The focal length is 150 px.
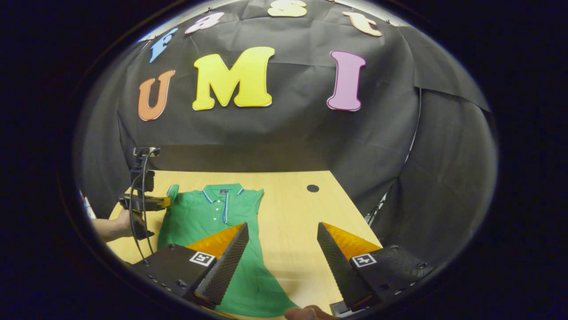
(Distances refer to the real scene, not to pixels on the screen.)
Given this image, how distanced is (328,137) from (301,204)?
33.8 centimetres

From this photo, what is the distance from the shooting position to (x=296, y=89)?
466 millimetres

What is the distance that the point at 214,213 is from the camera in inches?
16.55

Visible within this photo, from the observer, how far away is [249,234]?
1.181 ft

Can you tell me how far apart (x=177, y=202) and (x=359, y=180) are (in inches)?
33.79

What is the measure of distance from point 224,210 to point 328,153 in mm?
525

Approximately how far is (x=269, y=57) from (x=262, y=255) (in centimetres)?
74.6

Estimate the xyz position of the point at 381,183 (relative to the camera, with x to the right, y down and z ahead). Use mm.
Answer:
(528, 125, 637)

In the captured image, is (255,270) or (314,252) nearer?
(255,270)

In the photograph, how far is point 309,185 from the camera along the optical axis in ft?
2.04

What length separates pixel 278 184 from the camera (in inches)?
24.36

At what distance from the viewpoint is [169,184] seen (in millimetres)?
516

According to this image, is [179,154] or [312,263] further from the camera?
[179,154]

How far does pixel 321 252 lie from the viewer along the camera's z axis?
314 mm

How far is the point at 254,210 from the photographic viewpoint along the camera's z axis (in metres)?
0.46

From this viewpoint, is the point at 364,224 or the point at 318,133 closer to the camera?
the point at 364,224

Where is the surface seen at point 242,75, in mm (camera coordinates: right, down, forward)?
(-162, -384, 430)

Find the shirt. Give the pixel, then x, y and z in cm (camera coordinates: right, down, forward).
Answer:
(199, 218), at (-28.2, 20.5, 37.9)
